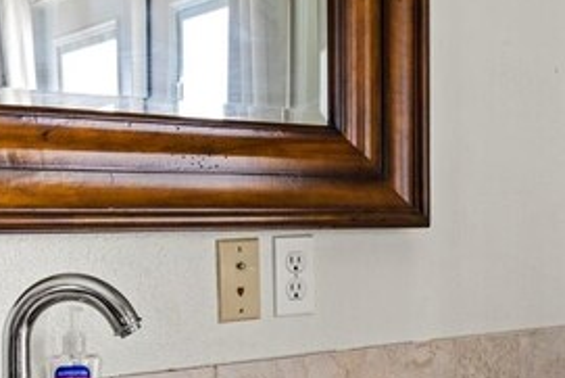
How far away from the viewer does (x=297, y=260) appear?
1.50 metres

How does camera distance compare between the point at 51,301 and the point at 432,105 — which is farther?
the point at 432,105

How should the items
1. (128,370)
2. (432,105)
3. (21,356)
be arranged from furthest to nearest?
(432,105), (128,370), (21,356)

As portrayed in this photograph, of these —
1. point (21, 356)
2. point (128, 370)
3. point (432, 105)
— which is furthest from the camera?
point (432, 105)

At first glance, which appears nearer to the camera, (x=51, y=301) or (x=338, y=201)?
(x=51, y=301)

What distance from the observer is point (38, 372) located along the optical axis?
1.31 m

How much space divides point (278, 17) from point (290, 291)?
0.39 m

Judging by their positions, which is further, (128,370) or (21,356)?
(128,370)

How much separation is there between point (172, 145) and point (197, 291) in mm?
204

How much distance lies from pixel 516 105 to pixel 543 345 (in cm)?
41

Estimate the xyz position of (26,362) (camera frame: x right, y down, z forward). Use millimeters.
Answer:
(-277, 188, 1157)

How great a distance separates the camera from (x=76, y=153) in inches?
51.2

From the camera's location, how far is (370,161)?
1.55 m

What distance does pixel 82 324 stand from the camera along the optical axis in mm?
1336

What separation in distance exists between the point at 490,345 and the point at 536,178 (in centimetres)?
31

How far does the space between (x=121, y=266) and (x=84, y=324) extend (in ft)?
0.29

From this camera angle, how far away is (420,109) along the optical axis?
5.24 feet

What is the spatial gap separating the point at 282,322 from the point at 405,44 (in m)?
0.45

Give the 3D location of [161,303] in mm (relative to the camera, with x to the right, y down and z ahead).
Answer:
(-159, 151, 1399)

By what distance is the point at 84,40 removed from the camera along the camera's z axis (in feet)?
4.39

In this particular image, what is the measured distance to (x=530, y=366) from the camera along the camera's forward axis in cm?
177

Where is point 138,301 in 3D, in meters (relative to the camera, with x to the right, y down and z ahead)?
(-0.19, 0.15, 1.38)

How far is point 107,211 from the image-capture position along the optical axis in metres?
1.32
